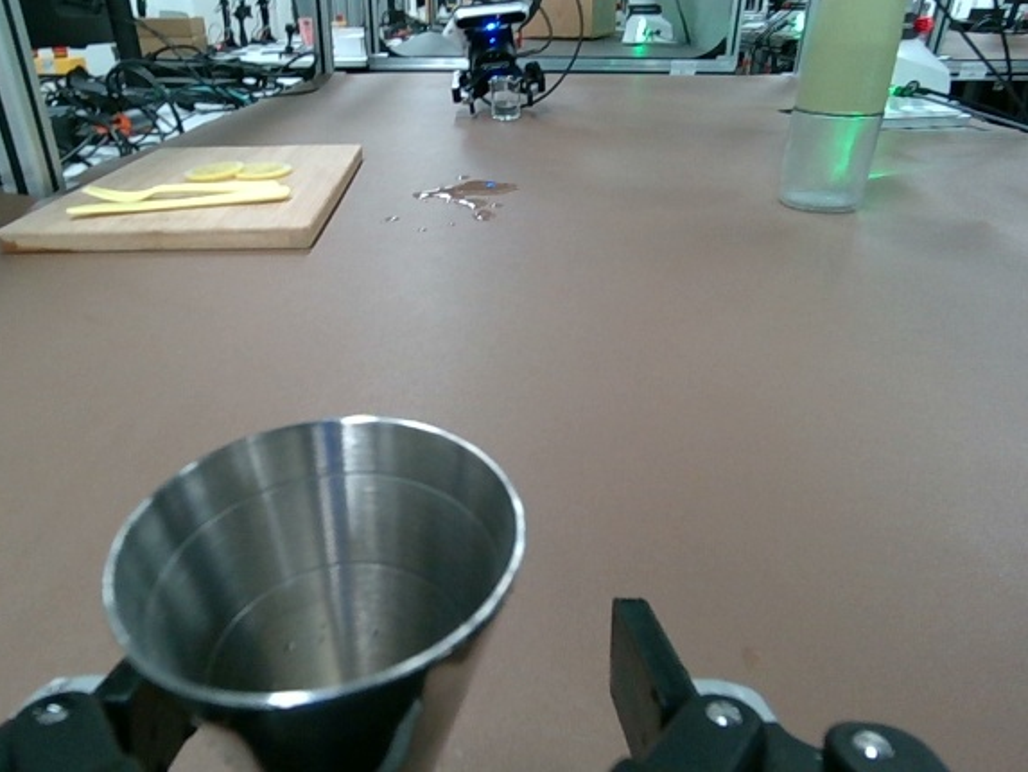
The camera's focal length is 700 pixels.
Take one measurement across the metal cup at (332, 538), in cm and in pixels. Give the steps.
True span ≈ 4.9 cm
Edge pixels: (196, 716), (420, 424)
Span in pixels = √((420 - 196)² + (716 - 424)²) = 368 px
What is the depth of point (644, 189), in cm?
68.9
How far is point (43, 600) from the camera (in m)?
0.222
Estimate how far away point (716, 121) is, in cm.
106.1
